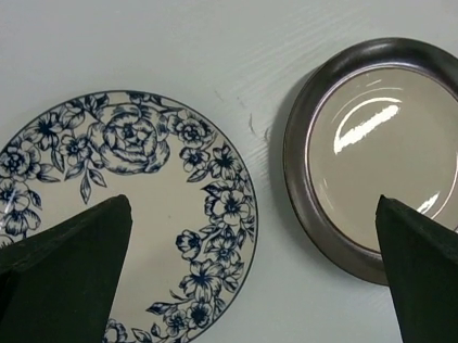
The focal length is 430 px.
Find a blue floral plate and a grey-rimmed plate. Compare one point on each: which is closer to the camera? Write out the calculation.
Blue floral plate: at (140, 145), depth ~ 35.5 cm
Grey-rimmed plate: at (395, 53), depth ~ 39.2 cm
Comparison: 35.5 < 39.2
Closer: blue floral plate
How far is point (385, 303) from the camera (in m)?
0.393
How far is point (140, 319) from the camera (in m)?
0.340
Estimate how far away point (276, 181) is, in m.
0.383
